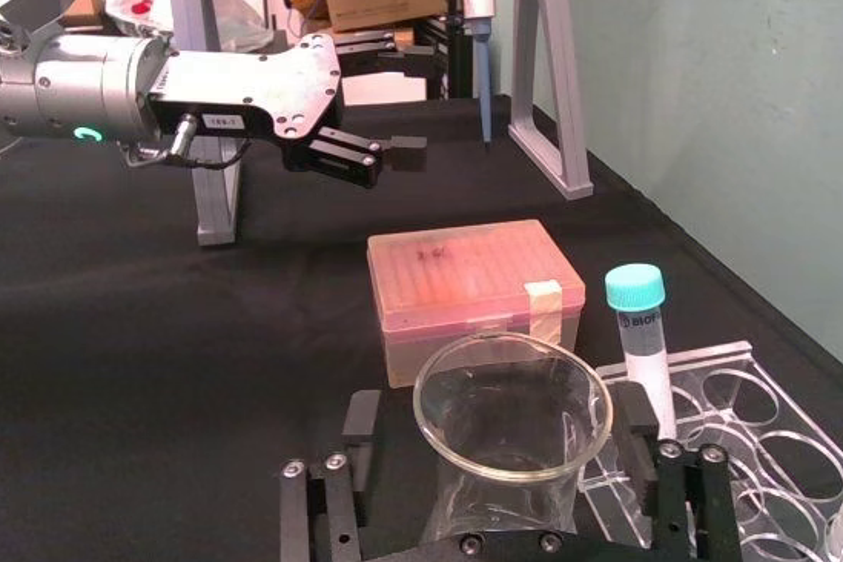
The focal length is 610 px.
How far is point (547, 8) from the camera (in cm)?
50.9
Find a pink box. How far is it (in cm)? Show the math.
Pixel: (450, 284)
Edge pixels: (379, 313), (580, 278)
Apparent size = √((580 − 379)² + (313 − 278)²) = 204 px
Real size ≈ 11.7 cm
Distance from the camera = focal length × real size / apparent size = 610 × 11.7 / 204 = 35.0 cm
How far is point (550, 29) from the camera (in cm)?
51.3
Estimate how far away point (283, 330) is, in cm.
38.4
